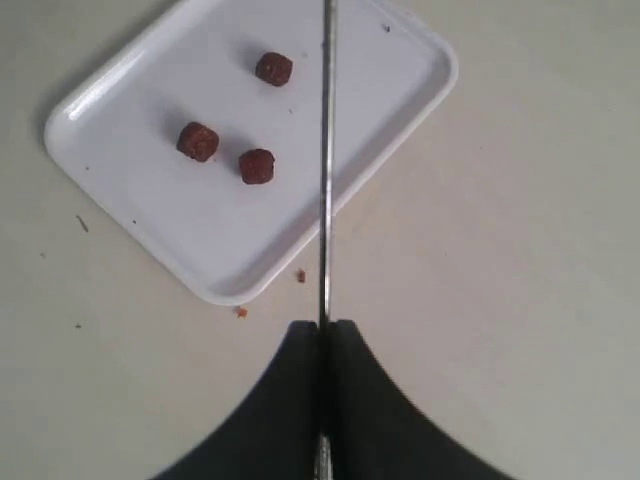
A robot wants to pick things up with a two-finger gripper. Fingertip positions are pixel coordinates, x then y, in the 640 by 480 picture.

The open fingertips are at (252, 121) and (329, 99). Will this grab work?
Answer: No

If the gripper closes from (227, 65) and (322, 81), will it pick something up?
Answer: Yes

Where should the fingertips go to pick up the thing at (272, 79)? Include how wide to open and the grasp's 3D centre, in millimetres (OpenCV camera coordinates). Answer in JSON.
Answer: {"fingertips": [[272, 101], [277, 50]], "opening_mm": 41, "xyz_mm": [-32, -108, 367]}

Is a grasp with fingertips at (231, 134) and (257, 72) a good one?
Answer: No

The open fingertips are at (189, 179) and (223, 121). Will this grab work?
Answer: Yes

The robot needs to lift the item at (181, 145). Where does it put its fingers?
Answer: [[170, 133], [229, 160]]

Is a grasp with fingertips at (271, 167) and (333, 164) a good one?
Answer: No

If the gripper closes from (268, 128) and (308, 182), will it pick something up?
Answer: No

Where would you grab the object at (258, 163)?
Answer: [[227, 174], [290, 167]]

